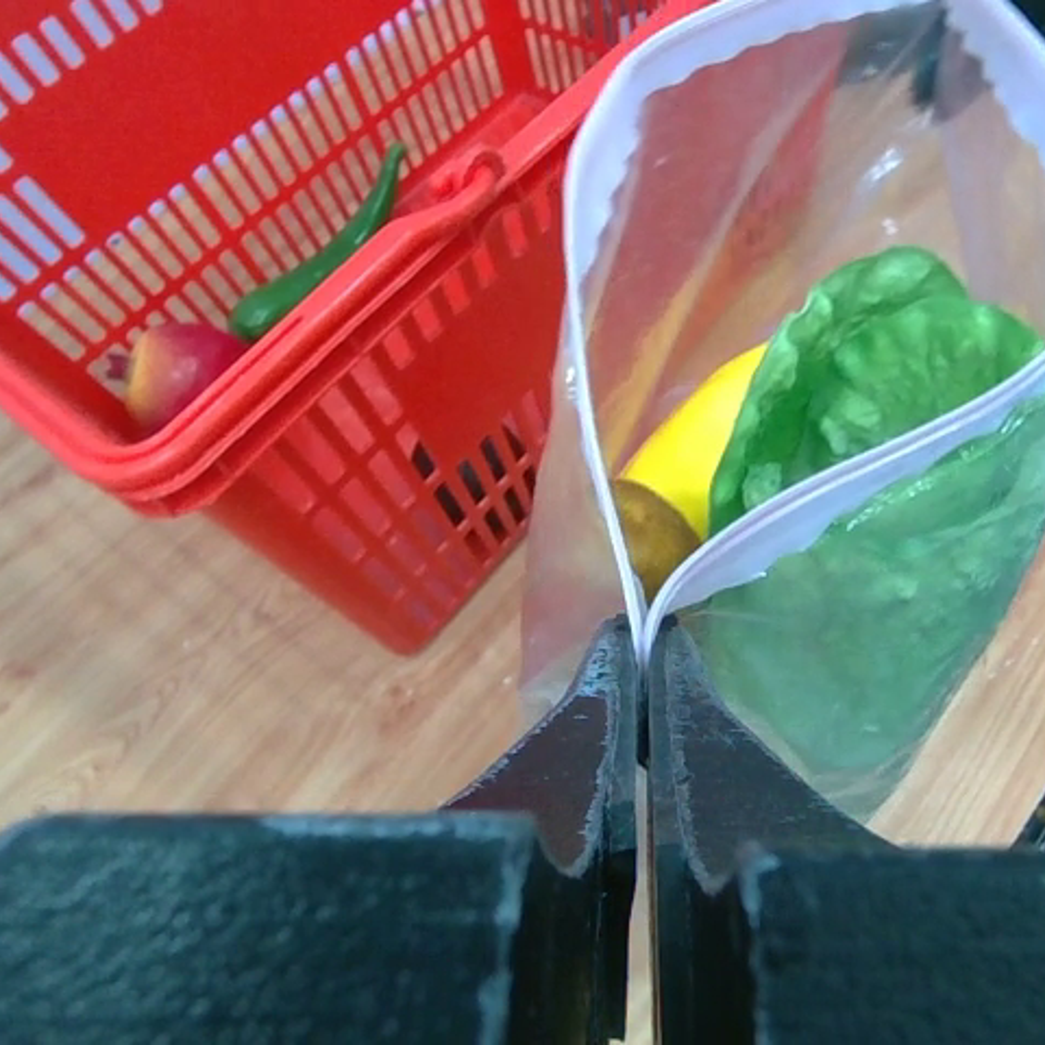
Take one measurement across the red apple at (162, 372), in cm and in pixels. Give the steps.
Real size ≈ 6.3 cm
Edge pixels: (127, 405), (211, 327)
Size in pixels = √((211 - 127)² + (405 - 327)²) = 115 px
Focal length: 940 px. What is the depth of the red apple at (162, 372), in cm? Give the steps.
Depth = focal length × real size / size in pixels = 940 × 6.3 / 115 = 51.5 cm
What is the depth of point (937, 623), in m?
0.17
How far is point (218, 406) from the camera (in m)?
0.27
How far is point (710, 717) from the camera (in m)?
0.10
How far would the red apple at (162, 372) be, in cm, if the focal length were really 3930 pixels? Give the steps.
Depth = focal length × real size / size in pixels = 3930 × 6.3 / 115 = 215.3 cm
